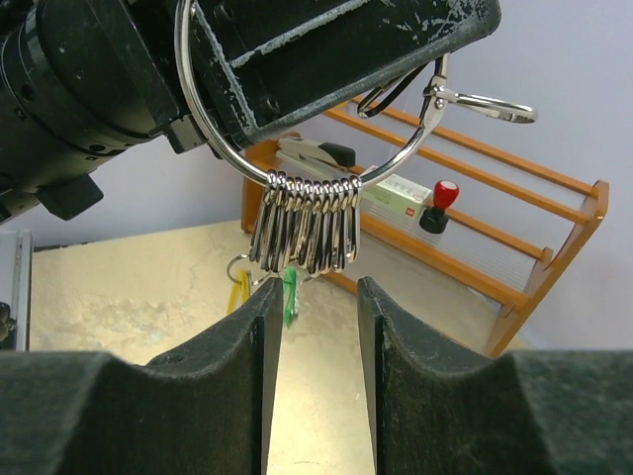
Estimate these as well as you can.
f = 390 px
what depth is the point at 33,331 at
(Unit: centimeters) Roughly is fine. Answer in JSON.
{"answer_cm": 52}

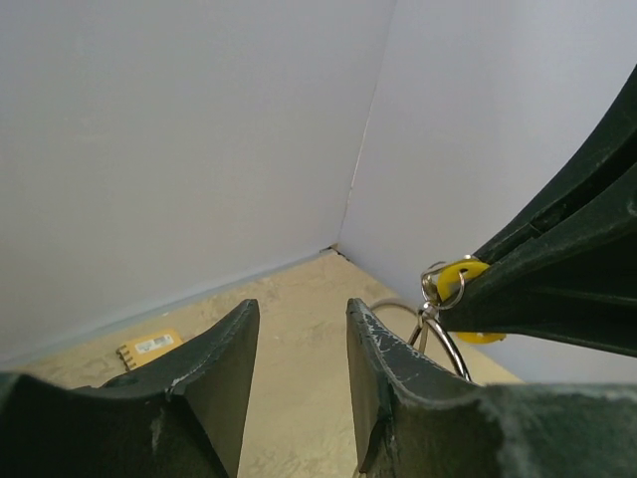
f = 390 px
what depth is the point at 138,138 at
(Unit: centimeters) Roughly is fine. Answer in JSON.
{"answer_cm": 51}

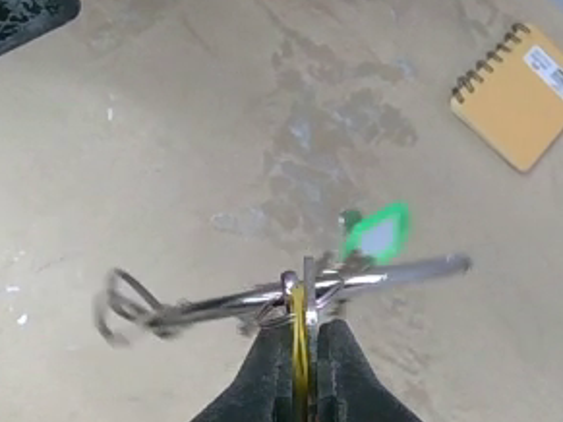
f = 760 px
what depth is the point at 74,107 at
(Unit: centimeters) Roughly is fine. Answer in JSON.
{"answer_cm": 55}

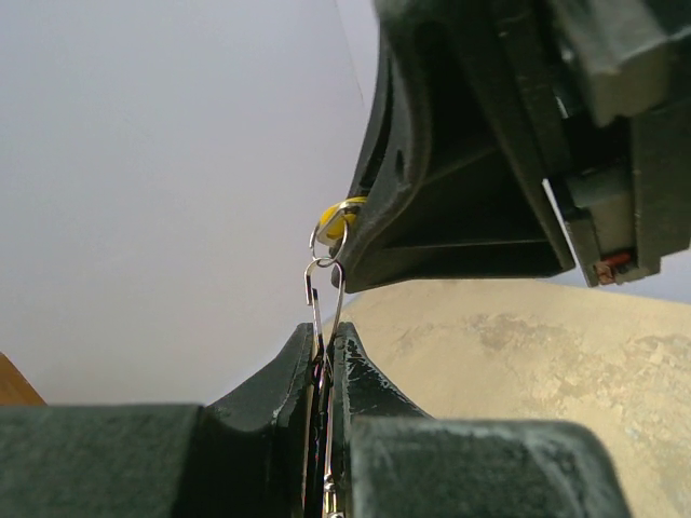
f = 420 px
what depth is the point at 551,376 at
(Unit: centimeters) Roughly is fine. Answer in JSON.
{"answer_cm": 54}

